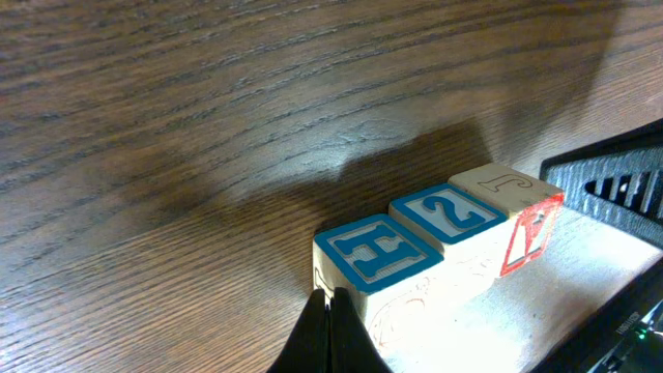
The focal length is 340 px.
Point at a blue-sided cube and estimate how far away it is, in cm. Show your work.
Pixel: (378, 254)
Endpoints: (321, 271), (420, 238)
Size in the image = sqrt((420 - 321)^2 + (271 - 238)^2) = 104 px
Real size: about 3.2 cm
Depth = focal length * real size / size in the image = 340 * 3.2 / 104 = 10.5 cm
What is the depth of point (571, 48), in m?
0.141
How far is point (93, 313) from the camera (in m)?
0.083
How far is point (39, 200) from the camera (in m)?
0.068
